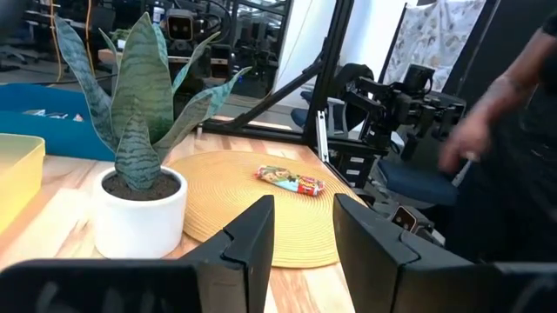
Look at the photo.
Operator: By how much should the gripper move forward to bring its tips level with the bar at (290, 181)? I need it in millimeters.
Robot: 394 millimeters more.
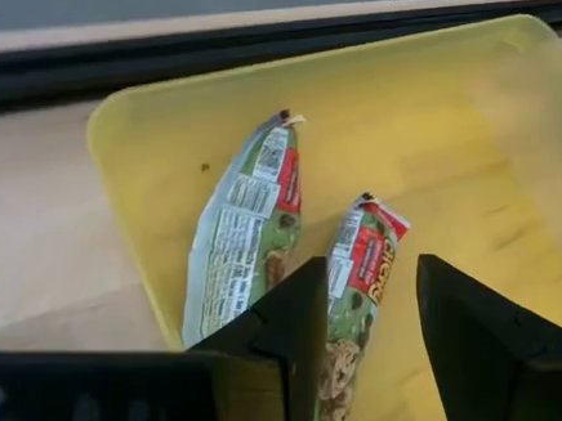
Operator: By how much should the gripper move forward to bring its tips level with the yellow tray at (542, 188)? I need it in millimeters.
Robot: 179 millimeters more.
